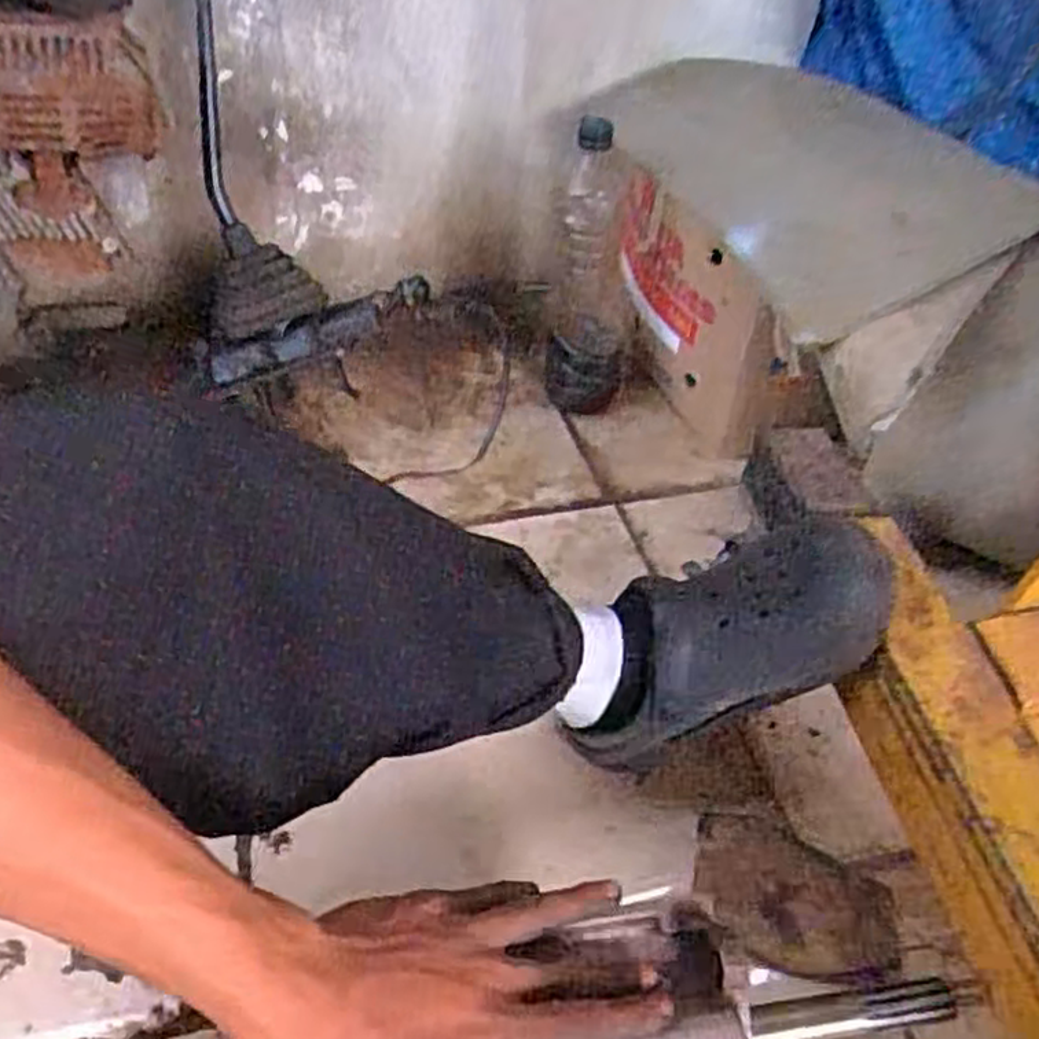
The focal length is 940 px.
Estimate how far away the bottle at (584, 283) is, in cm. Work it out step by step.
Endpoints: (602, 116), (577, 415)
True size ≈ 32.0 cm
Size in the image = √((602 - 577)² + (415 - 116)²) = 300 px
Depth = focal length · true size / size in the image = 940 · 32.0 / 300 = 100.3 cm
